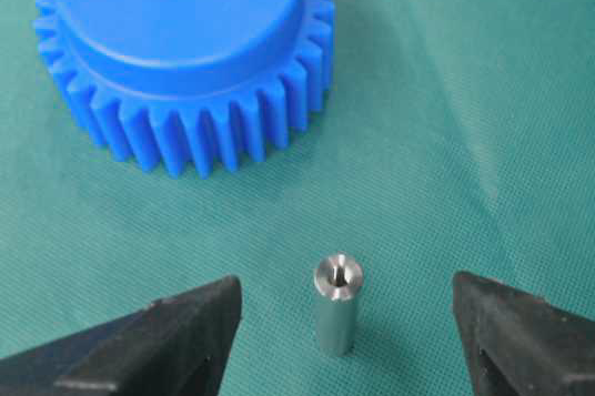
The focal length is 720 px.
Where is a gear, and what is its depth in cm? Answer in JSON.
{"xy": [182, 63], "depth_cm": 19.3}
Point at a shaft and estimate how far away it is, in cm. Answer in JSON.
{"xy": [335, 305], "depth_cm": 15.7}
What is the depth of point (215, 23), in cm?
19.8
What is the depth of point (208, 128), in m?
0.21
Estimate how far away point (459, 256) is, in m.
0.21
